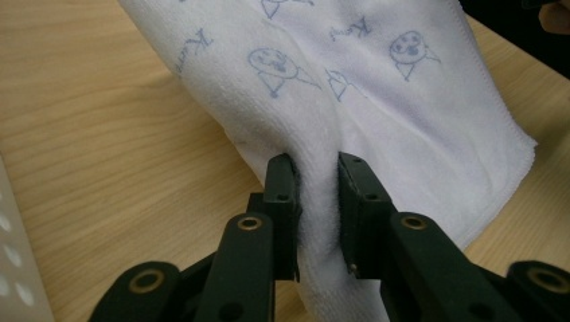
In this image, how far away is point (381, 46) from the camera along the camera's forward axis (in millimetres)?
169

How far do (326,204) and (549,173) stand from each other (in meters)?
0.203

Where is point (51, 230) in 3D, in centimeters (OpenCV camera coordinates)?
(-10.0, 3.0, 12.4)

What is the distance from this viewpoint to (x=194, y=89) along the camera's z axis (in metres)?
0.103

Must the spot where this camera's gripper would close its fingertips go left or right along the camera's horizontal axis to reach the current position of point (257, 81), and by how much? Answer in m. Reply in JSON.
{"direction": "left", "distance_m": 0.019}

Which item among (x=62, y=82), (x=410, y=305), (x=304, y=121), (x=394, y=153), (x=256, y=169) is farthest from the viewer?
(x=62, y=82)

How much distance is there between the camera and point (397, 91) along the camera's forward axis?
0.536ft

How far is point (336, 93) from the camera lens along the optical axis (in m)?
0.143

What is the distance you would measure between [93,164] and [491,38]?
15.01 inches

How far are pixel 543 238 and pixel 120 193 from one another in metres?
0.234

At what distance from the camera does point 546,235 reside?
0.559 feet

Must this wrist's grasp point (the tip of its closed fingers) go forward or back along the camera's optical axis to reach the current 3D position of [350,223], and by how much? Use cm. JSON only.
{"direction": "back", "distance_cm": 3.0}

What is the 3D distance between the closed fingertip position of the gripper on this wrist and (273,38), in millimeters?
59

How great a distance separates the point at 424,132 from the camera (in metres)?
0.164

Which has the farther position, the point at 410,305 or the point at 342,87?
the point at 342,87

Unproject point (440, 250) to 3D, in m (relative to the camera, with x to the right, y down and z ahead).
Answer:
(0.033, 0.019, 0.061)

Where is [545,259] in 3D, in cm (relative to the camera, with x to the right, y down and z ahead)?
(14.5, 5.5, 16.0)

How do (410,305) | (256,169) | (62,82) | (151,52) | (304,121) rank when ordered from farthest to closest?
(151,52), (62,82), (256,169), (304,121), (410,305)

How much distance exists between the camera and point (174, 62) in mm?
103

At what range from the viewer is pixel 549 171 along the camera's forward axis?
203 millimetres

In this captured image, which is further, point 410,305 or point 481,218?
point 481,218

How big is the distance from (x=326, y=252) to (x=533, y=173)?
0.192 metres

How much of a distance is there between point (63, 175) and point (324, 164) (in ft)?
0.415

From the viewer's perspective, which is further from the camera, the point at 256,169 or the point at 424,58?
the point at 424,58

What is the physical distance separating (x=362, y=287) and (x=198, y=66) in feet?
0.295

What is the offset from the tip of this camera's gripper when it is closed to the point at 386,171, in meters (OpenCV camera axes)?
(0.038, -0.002, 0.025)

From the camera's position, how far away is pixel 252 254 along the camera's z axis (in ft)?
0.199
